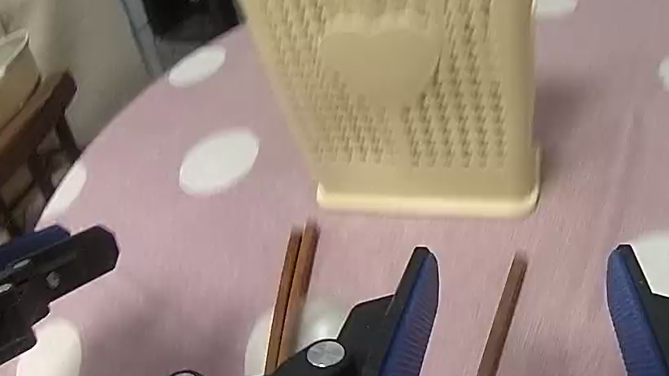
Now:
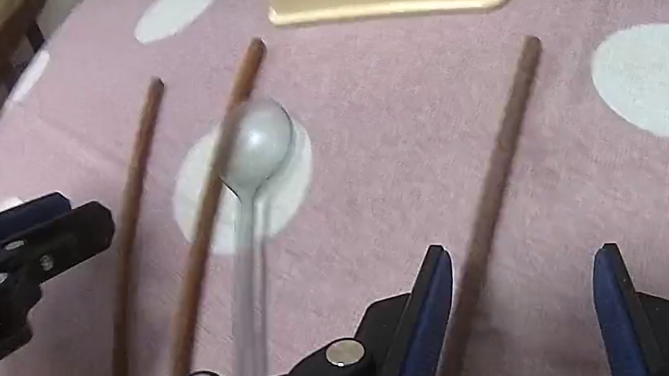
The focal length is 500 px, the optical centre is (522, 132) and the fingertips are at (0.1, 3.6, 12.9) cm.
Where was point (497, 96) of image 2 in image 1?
[528, 307]
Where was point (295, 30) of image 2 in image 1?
[344, 217]
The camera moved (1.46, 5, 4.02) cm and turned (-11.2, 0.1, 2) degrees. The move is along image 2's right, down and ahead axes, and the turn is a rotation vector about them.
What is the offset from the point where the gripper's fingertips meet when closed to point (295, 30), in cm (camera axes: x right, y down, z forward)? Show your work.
In image 1: (344, 217)
Lens distortion: too large to triangulate
Depth by eye ≈ 23.8 cm
Right of the camera ≈ -11.8 cm
Down from the camera ≈ -5.3 cm
Offset = (right, down, depth) - fingertips = (-11.8, -5.3, 23.8) - (0.1, 3.6, 12.9) = (-11.9, -8.9, 10.9) cm
Between the fingers? no
